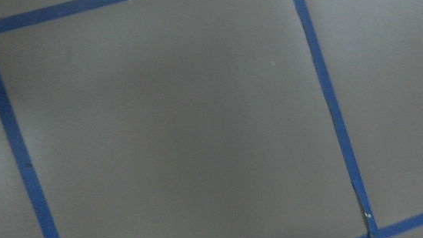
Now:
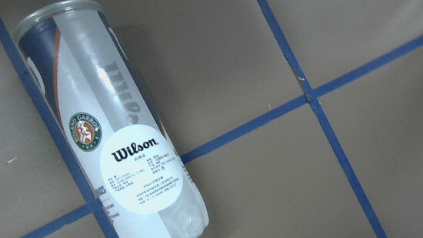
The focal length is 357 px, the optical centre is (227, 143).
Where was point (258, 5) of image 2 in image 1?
[331, 119]
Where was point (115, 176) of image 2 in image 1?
out of view
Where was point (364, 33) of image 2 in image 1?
out of view
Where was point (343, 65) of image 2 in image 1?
[417, 205]
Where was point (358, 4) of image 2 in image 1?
out of view
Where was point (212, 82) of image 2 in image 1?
[263, 207]
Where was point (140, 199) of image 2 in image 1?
out of view
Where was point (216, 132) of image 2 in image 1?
out of view
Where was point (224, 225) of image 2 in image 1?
out of view
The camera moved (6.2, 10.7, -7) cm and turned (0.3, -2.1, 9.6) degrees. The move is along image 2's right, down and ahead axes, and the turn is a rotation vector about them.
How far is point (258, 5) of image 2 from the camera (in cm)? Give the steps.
In image 1: (331, 119)
Lens distortion: small
Corrected for the turn = (331, 119) rotated by (-0.3, 2.1, -9.6) degrees = (340, 102)
Parallax in y = 102 - 5 = 97 px
Pixels from centre = 102 - 143 = -41 px
Depth = (focal length * move down - pixels from centre * move ahead) / parallax = (357 * 10.7 - (-41) * (-7)) / 97 = (3819.9 - 287) / 97 = 3532.9 / 97 = 36.4 cm
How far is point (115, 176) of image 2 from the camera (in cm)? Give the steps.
In image 1: out of view, so can't triangulate
Depth by eye ~ 27.1 cm
